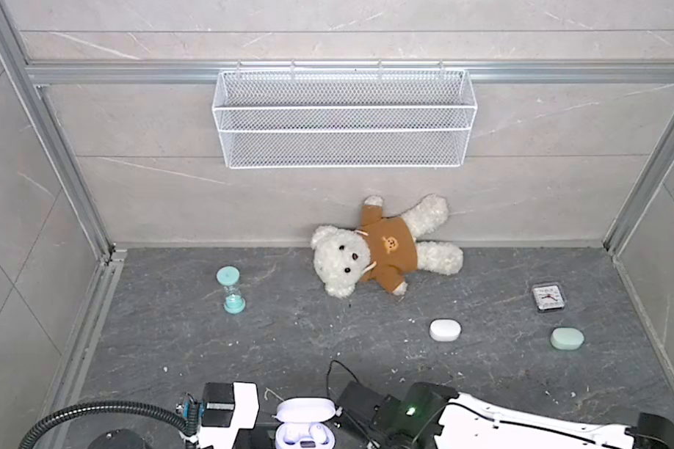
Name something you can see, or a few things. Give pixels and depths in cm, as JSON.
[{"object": "white earbud charging case", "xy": [441, 329], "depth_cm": 106.4}, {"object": "white wire mesh basket", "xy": [410, 121], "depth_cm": 90.9}, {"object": "small square clock", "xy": [548, 296], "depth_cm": 111.1}, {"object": "green earbud charging case", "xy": [564, 337], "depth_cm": 105.6}, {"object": "white teddy bear brown shirt", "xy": [384, 249], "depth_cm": 112.6}]
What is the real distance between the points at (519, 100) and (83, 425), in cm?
99.3
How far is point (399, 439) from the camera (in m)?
0.581
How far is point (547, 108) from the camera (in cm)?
100.8
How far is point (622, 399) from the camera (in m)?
0.988
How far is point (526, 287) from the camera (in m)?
1.155
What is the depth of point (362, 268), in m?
1.100
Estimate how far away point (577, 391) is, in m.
1.002
